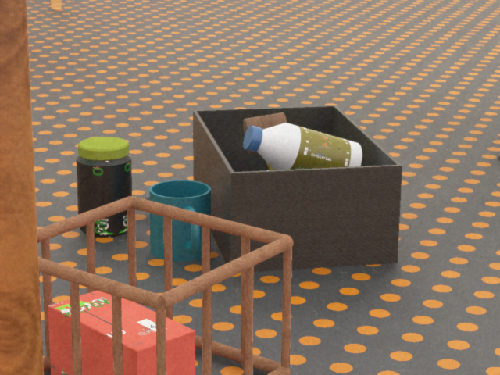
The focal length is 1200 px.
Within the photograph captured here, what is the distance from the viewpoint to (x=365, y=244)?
1399mm

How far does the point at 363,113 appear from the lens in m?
2.116

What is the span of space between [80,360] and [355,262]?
47.3 cm

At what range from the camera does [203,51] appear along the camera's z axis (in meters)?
2.646

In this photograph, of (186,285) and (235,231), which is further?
(235,231)

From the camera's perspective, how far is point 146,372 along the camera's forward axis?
1014 mm

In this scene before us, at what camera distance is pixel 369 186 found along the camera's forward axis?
4.520ft

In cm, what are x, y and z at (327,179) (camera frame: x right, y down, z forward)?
(8.9, -0.9, 136.5)

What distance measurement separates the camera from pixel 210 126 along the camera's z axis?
162.9 centimetres

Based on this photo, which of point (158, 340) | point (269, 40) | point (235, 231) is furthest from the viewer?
point (269, 40)

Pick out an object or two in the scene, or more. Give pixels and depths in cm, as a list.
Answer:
- bottle (301,148): 144.3 cm
- mug (180,230): 140.0 cm

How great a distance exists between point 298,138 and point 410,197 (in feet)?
0.915

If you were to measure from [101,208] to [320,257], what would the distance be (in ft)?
1.105

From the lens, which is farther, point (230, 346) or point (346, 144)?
point (346, 144)

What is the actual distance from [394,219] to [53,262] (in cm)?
51.3

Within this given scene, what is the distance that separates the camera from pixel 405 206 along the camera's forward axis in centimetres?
161.7

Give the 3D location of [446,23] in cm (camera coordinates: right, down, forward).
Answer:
(50.0, -41.8, 304.5)

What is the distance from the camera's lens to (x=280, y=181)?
1355 millimetres
